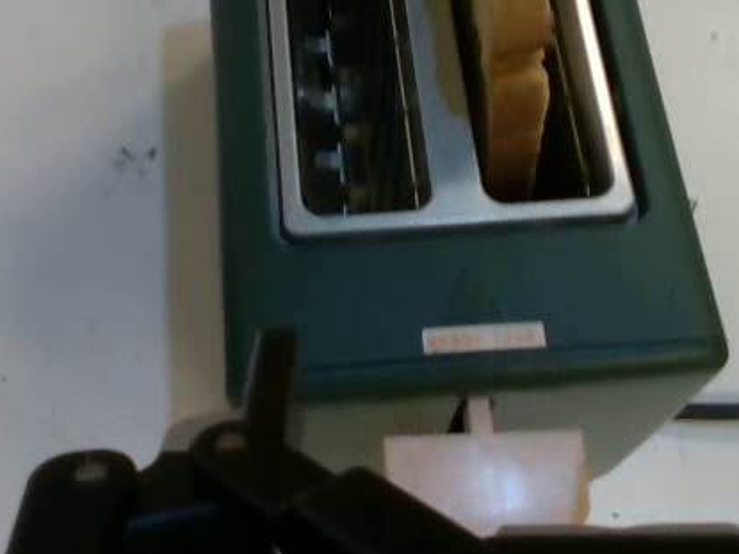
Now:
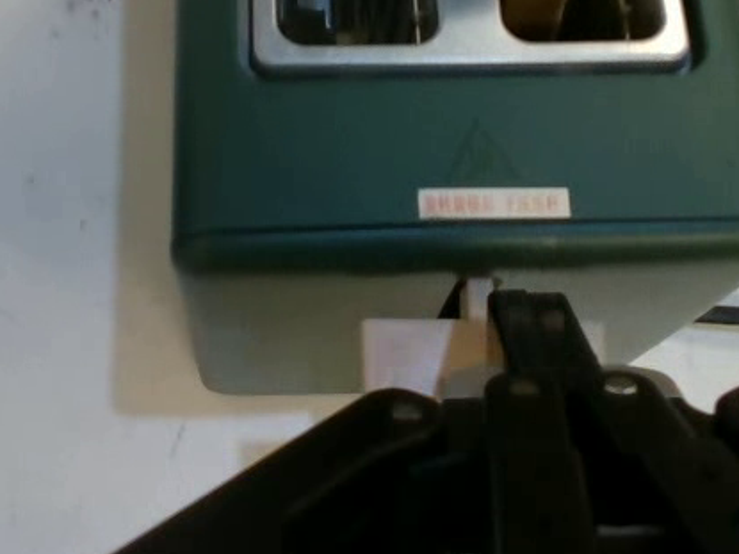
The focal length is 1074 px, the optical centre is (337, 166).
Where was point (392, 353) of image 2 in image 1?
[411, 463]
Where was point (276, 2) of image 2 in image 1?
[300, 180]
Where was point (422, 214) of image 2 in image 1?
[427, 350]
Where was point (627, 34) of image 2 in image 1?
[587, 190]
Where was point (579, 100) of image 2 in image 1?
[548, 249]
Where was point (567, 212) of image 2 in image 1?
[543, 342]
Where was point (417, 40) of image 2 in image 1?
[416, 204]
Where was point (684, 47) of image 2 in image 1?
[631, 201]
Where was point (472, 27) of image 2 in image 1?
[459, 194]
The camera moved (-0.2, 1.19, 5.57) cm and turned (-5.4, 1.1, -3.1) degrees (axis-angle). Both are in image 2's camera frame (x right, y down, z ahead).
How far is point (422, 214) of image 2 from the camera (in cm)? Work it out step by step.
In image 1: (427, 350)
Lens distortion: small
With the camera's turn undone = (427, 350) rotated by (5.4, -1.1, 3.1) degrees = (398, 251)
Disparity in y = 251 − 214 = 37 px
Pixels from centre = 251 − 166 = 85 px
Depth = (focal length × move down − pixels from centre × move ahead) / disparity = (1074 × 1.19 − 85 × 5.57) / 37 = (1278.06 − 473.45) / 37 = 804.61 / 37 = 21.7 cm
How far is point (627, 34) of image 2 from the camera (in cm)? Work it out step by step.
In image 1: (587, 190)
Lens distortion: small
With the camera's turn undone = (587, 190) rotated by (5.4, -1.1, 3.1) degrees = (567, 102)
Disparity in y = 102 − 34 = 68 px
Pixels from centre = 102 − 166 = -64 px
Depth = (focal length × move down − pixels from centre × move ahead) / disparity = (1074 × 1.19 − (-64) × 5.57) / 68 = (1278.06 − (-356.48)) / 68 = 1634.54 / 68 = 24.0 cm
